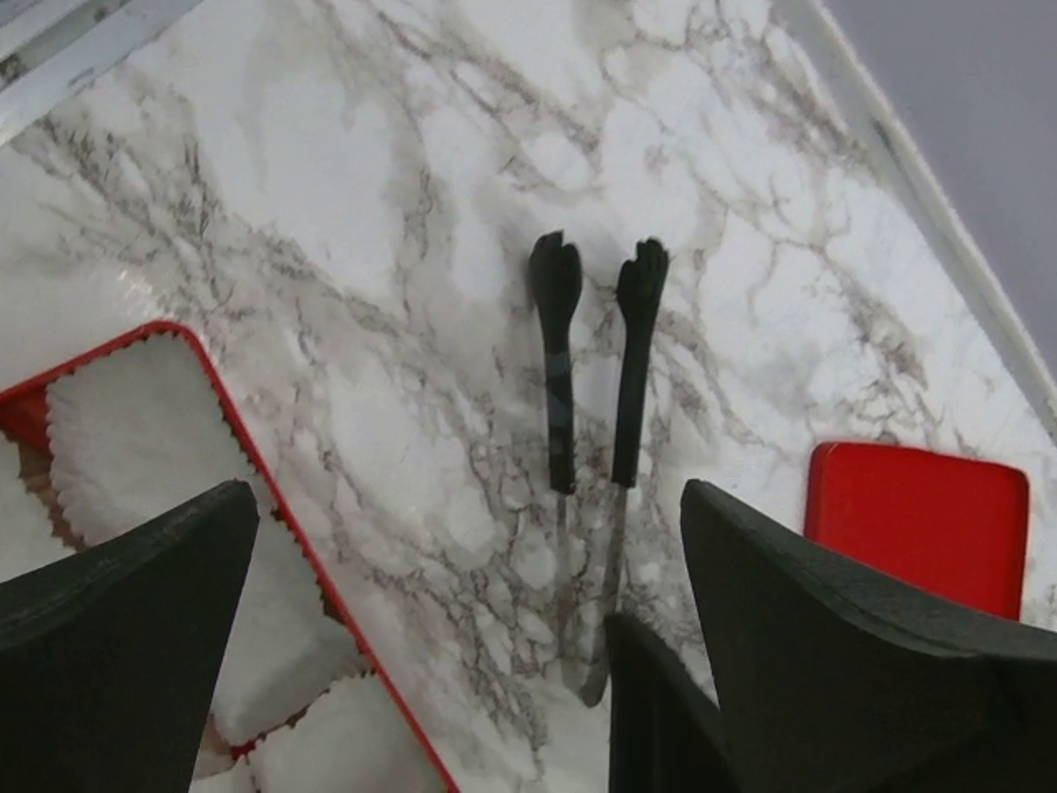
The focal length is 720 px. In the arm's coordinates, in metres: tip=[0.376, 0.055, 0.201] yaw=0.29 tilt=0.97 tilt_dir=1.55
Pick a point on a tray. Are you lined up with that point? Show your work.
Tray: pixel (14, 408)
Where the gripper would land if lowered straight down: (309, 462)
Gap right in the picture ≈ -0.110 m
Gap up in the picture ≈ 0.022 m
Picture right, in the arm's axes = (cos(yaw), sin(yaw)) = (cos(0.29), sin(0.29)) = (0.958, 0.286)
Picture up, in the arm's axes = (-sin(yaw), cos(yaw)) = (-0.286, 0.958)
Move = gap right × picture right + gap up × picture up = -0.110 × (0.958, 0.286) + 0.022 × (-0.286, 0.958) = (-0.112, -0.010) m
New position = tip + move = (0.376, 0.055) + (-0.112, -0.010) = (0.264, 0.045) m
Distance to move = √((-0.112)² + (-0.010)²) = 0.112 m
Lined up (within 0.02 m)? 0.112 ≥ 0.02, so no
